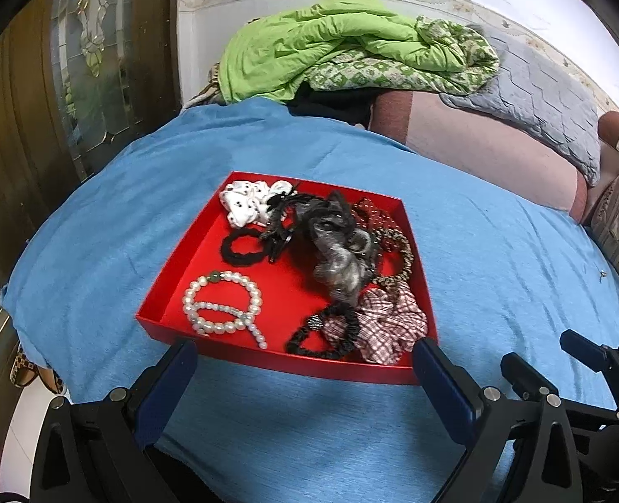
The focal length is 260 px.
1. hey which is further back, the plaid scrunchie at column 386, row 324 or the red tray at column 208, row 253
red tray
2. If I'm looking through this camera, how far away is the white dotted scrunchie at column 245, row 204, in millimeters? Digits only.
266
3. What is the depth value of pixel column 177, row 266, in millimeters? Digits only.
215
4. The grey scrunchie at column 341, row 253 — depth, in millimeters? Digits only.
192
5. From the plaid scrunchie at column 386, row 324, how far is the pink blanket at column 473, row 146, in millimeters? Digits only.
628
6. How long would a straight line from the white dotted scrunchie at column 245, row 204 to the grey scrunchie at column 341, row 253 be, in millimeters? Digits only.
130
